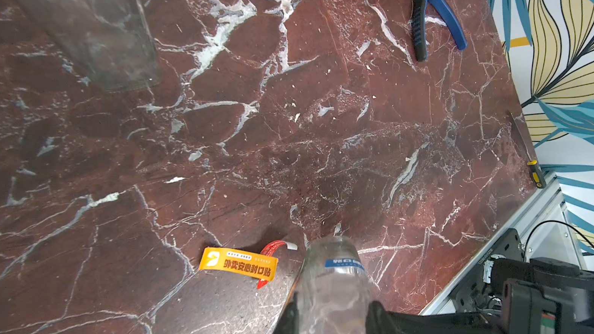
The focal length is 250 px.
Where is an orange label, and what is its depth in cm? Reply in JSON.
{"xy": [234, 260], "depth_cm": 26.1}
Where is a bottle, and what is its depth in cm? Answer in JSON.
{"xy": [340, 295], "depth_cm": 9.6}
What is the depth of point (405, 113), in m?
0.393
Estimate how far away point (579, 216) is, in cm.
59.1
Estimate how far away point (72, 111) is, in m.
0.216
